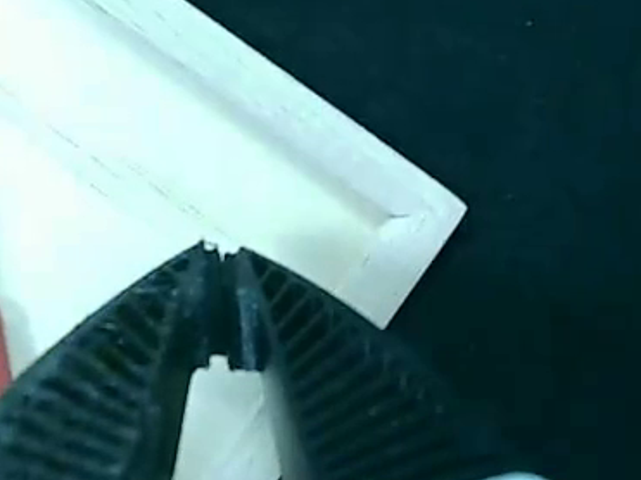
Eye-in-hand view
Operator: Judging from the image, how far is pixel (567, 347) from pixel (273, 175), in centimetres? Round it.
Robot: approx. 6 cm
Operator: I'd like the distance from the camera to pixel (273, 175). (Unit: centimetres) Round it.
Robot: approx. 14 cm
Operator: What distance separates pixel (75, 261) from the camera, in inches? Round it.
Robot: approx. 5 in
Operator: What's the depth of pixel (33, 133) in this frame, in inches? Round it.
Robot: approx. 5 in
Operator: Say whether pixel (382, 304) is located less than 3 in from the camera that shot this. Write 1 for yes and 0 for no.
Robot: 0
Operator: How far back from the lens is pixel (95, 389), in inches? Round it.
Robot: approx. 4 in
